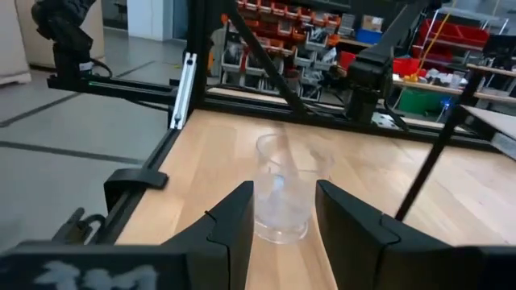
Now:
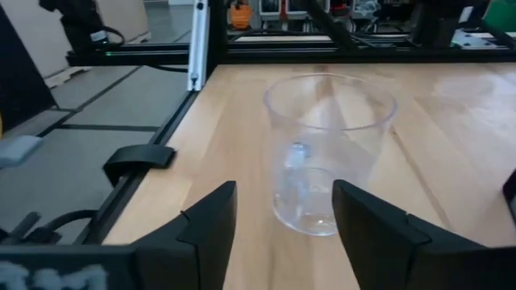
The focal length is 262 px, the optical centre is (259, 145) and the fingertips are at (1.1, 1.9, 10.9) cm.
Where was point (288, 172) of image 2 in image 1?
[265, 196]
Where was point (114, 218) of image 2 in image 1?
[122, 224]
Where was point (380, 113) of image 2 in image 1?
[321, 164]
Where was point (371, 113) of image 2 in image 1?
[315, 163]
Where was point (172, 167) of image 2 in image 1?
[166, 188]
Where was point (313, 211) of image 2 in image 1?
[279, 225]
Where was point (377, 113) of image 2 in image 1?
[319, 164]
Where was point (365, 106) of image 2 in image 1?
[311, 158]
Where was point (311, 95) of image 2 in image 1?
[274, 146]
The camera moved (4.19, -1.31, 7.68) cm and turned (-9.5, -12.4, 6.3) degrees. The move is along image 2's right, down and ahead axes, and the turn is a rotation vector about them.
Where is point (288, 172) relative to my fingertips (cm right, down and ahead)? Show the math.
Same point in image 1: (265, 196)
Lens distortion: small
Corrected for the turn = (265, 196) rotated by (9.5, 12.4, -6.3) degrees = (326, 149)
Disparity in x = 326 − 288 = 38 px
Pixels from centre = 326 − 259 = 67 px
Depth = (focal length × move right − pixels from centre × move ahead) ÷ disparity = (262 × 4.19 − 67 × 7.68) ÷ 38 = (1097.78 − 514.56) ÷ 38 = 583.22 ÷ 38 = 15.3 cm
Right of the camera = (x − centre x) × depth ÷ focal length = (288 − 259) × 15.3 ÷ 262 = 1.7 cm
Down from the camera = (y − centre y) × depth ÷ focal length = (172 − 145) × 15.3 ÷ 262 = 1.6 cm
From the fingertips = (right, down, depth) − fingertips = (1.7, 1.6, 15.3) − (1.1, 1.9, 10.9) = (0.6, -0.3, 4.4) cm
Between the fingers? no
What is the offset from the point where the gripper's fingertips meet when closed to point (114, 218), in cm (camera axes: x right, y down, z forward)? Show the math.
Same point in image 1: (122, 224)
Lens distortion: small
Corrected for the turn = (122, 224) rotated by (9.5, 12.4, -6.3) degrees = (197, 184)
Disparity in x = 197 − 114 = 83 px
Pixels from centre = 197 − 259 = -62 px
Depth = (focal length × move right − pixels from centre × move ahead) ÷ disparity = (262 × 4.19 − (-62) × 7.68) ÷ 83 = (1097.78 − (-476.16)) ÷ 83 = 1573.94 ÷ 83 = 19.0 cm
Right of the camera ≈ -10.7 cm
Down from the camera ≈ 5.4 cm
From the fingertips = (right, down, depth) − fingertips = (-10.7, 5.4, 19.0) − (1.1, 1.9, 10.9) = (-11.8, 3.5, 8.1) cm
Between the fingers? no
